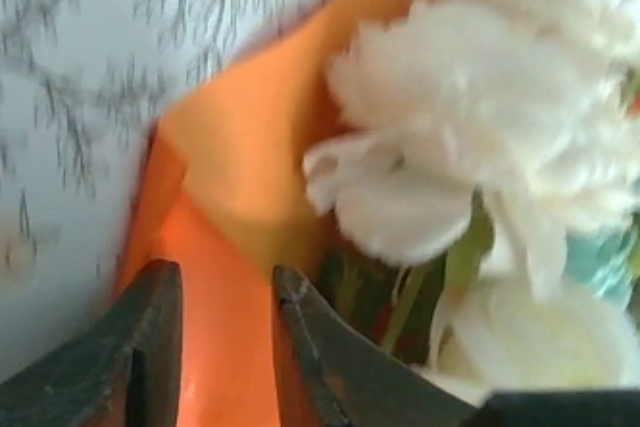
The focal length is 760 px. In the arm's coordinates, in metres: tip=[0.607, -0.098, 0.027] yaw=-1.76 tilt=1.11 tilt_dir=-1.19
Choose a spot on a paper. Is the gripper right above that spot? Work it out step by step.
Paper: pixel (241, 170)
Spot straight below the gripper: (192, 267)
Offset right in the picture ≈ 0.021 m
Offset up in the picture ≈ 0.015 m
Picture right, in the arm's axes = (cos(yaw), sin(yaw)) = (cos(-1.76), sin(-1.76)) = (-0.188, -0.982)
Picture up, in the arm's axes = (-sin(yaw), cos(yaw)) = (0.982, -0.188)
Move = offset right × picture right + offset up × picture up = 0.021 × (-0.188, -0.982) + 0.015 × (0.982, -0.188) = (0.011, -0.023) m
Goal = tip + move = (0.607, -0.098) + (0.011, -0.023) = (0.618, -0.121) m
Distance to move = √(0.011² + (-0.023)²) = 0.025 m
Lined up (within 0.02 m)? 0.025 ≥ 0.02, so no
